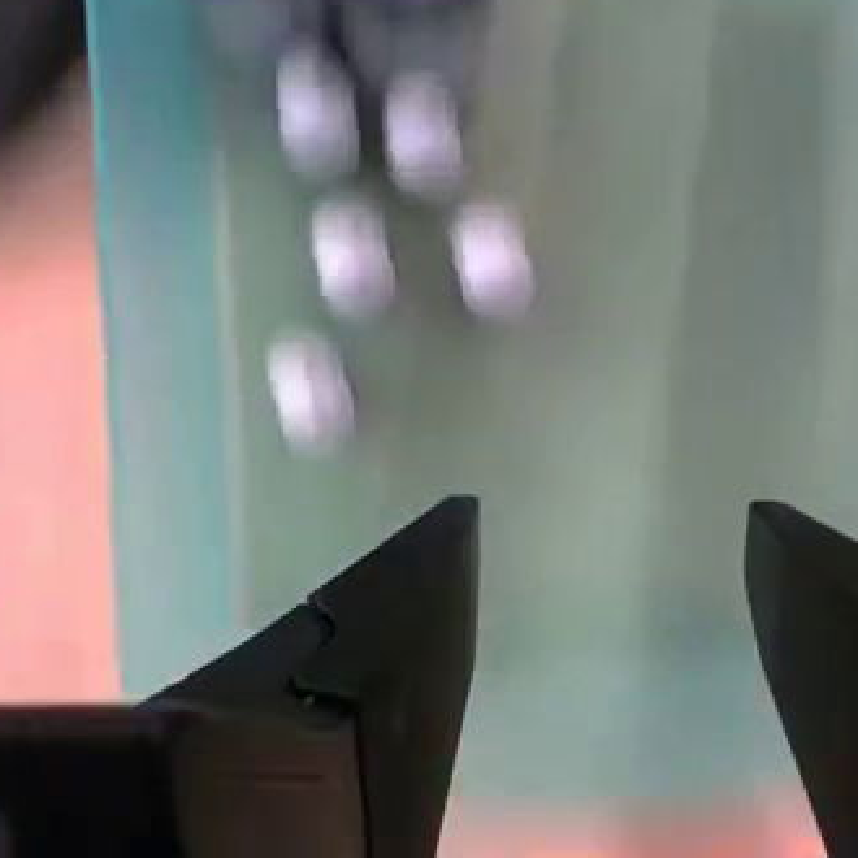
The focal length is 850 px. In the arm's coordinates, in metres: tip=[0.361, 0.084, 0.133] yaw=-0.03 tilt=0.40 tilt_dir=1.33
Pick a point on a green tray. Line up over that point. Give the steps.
Green tray: pixel (734, 141)
Where the gripper would land: (549, 487)
Offset right in the image ≈ 0.052 m
Offset up in the image ≈ 0.098 m
Image right, in the arm's axes = (cos(yaw), sin(yaw)) = (cos(-0.03), sin(-0.03)) = (1.000, -0.030)
Image up, in the arm's axes = (-sin(yaw), cos(yaw)) = (0.030, 1.000)
Move = offset right × image right + offset up × image up = 0.052 × (1.000, -0.030) + 0.098 × (0.030, 1.000) = (0.055, 0.096) m
Target = tip + move = (0.361, 0.084) + (0.055, 0.096) = (0.416, 0.180) m
Distance to move = √(0.055² + 0.096²) = 0.111 m
Lined up before moving (within 0.02 m)? 0.111 ≥ 0.02, so no
